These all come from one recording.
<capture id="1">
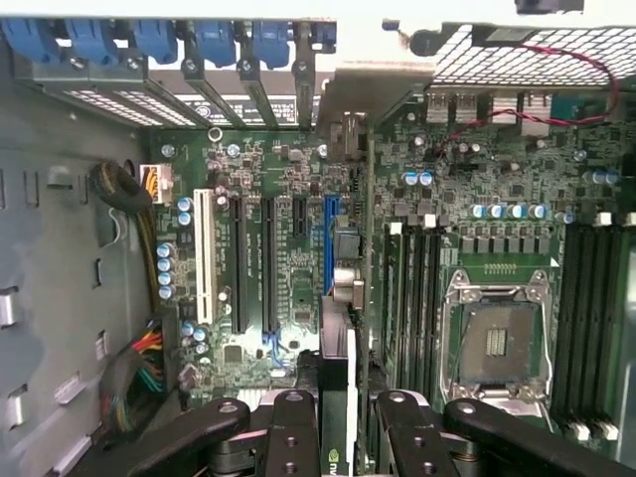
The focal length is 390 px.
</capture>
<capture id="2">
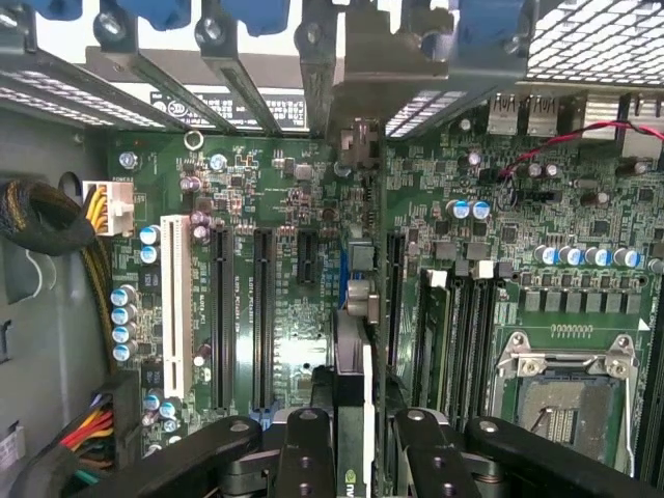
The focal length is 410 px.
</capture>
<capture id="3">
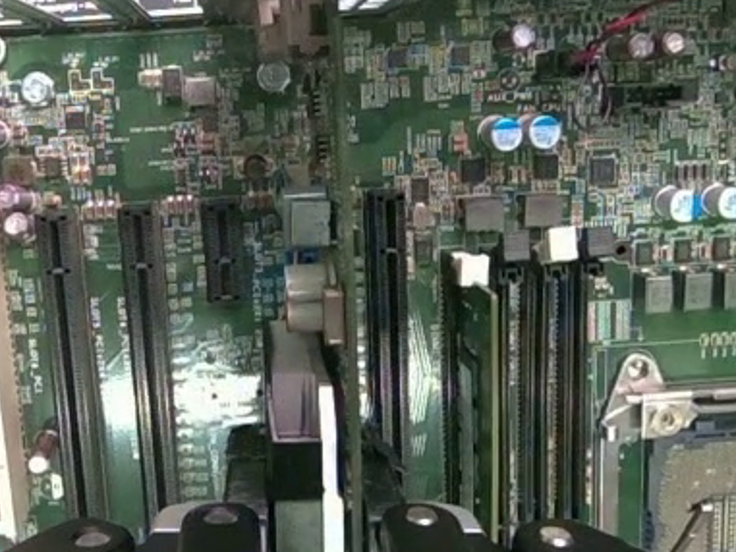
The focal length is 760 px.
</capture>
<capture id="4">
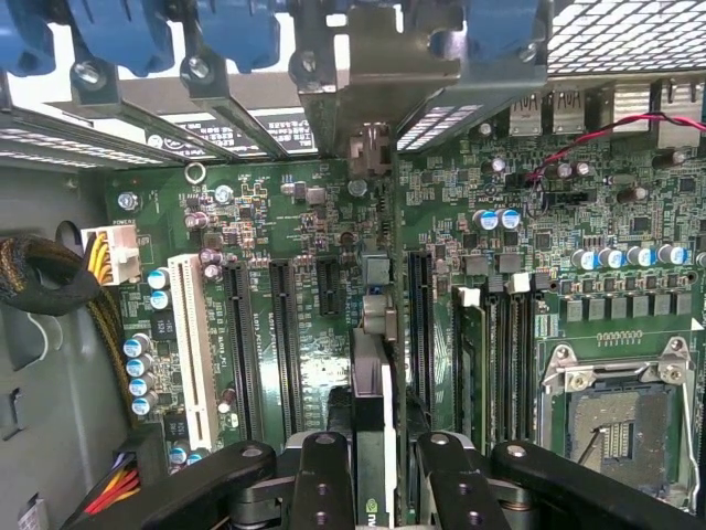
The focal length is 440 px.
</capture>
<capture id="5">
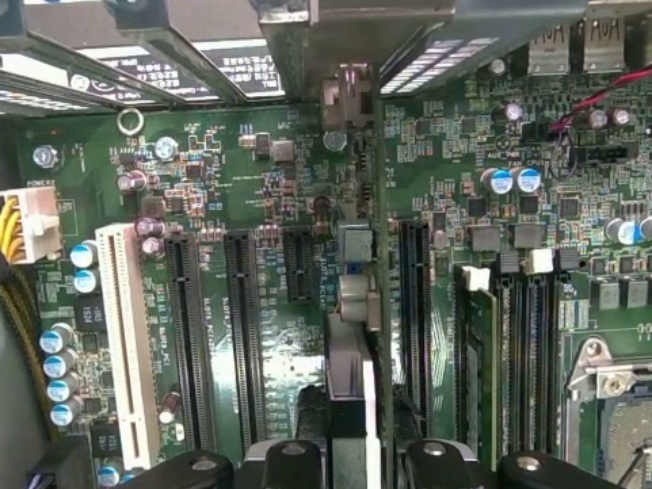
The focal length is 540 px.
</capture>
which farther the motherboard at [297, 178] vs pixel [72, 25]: the motherboard at [297, 178]
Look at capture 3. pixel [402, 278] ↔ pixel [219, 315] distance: 0.048 metres
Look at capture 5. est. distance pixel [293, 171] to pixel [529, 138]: 0.082 metres
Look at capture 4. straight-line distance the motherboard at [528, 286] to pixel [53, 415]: 0.192 metres
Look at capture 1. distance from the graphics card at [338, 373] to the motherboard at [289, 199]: 0.153 metres
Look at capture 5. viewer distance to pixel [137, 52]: 0.100 metres
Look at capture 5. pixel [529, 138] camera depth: 0.183 metres
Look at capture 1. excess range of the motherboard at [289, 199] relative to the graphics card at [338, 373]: 0.134 metres
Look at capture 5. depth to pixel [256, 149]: 0.183 metres
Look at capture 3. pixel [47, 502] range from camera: 0.196 metres
